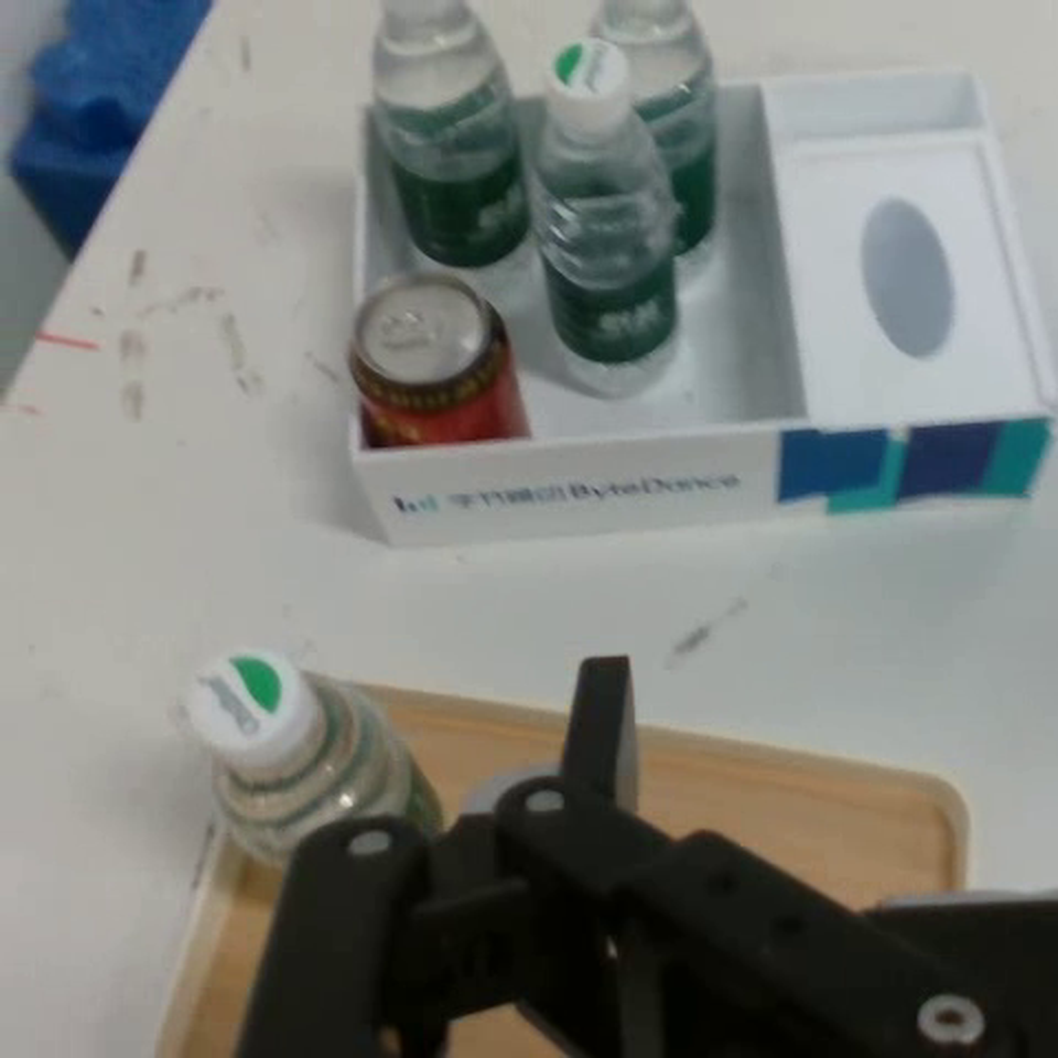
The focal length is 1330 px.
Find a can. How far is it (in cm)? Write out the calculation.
Position in the image: (433, 358)
Opposite edges: (427, 274), (444, 443)
Span in the image = √((444 - 427)² + (443 - 274)²) = 170 px
Real span ≈ 6.9 cm
Depth = focal length × real span / span in the image = 1330 × 6.9 / 170 = 54.0 cm
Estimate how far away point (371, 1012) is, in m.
0.10
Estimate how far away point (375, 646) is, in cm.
58.9
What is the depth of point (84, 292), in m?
0.68
